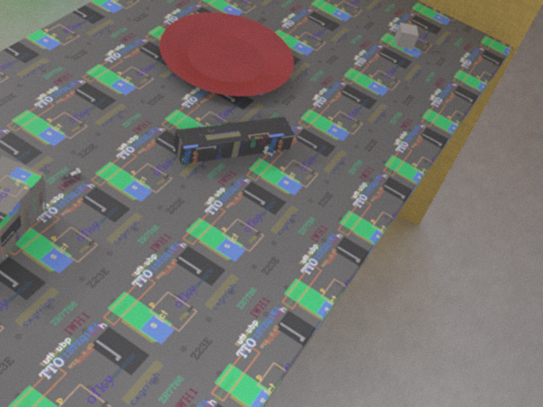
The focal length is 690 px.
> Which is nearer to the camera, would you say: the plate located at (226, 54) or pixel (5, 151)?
Pixel (5, 151).
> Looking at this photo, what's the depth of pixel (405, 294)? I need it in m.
1.78 meters.
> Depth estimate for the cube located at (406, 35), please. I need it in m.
1.40 meters.
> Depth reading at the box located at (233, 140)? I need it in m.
1.08 meters.
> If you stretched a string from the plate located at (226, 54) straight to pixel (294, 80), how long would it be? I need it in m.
0.14 meters.
